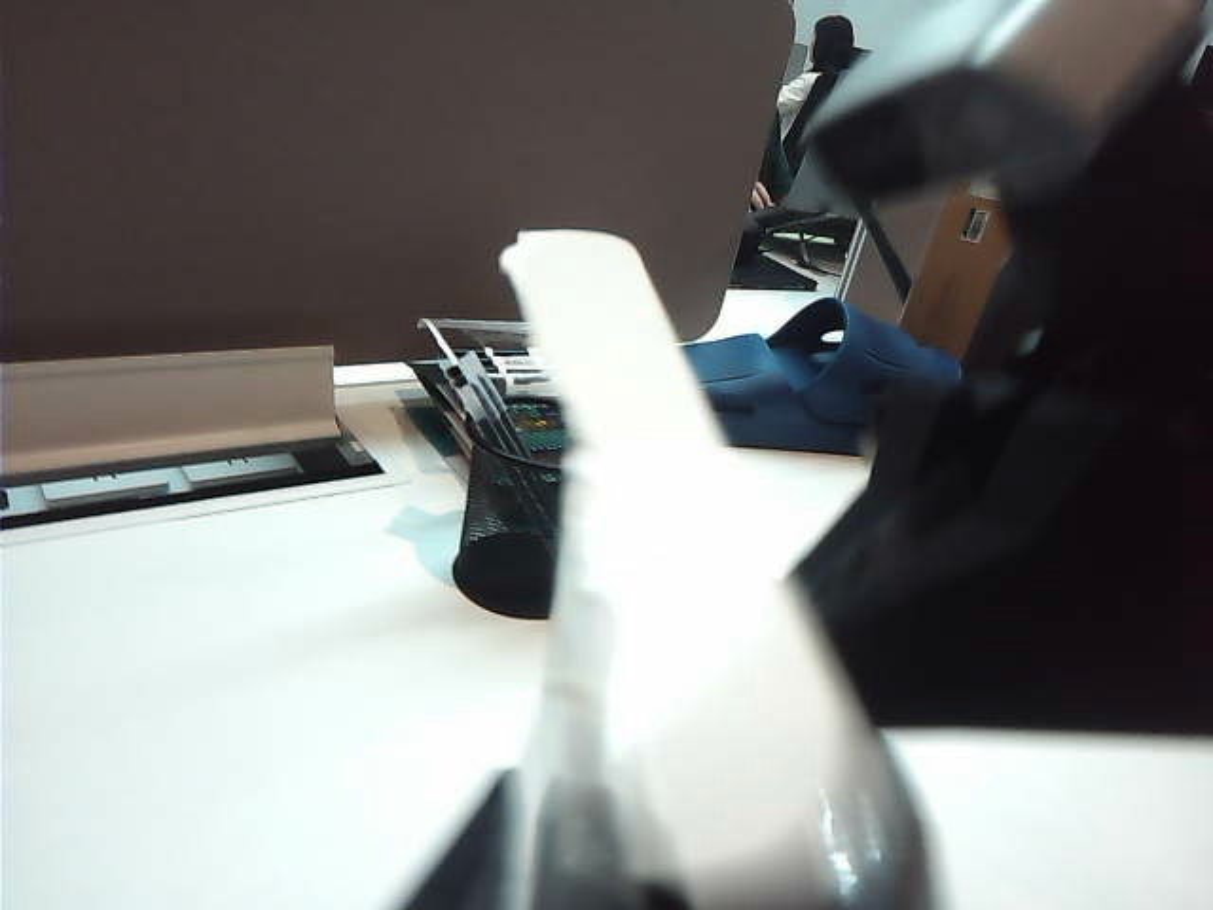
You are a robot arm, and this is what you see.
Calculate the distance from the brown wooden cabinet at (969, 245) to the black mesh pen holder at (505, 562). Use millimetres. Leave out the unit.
562

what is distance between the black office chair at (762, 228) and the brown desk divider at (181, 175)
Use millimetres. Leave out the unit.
1074

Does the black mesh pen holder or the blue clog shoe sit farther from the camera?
blue clog shoe

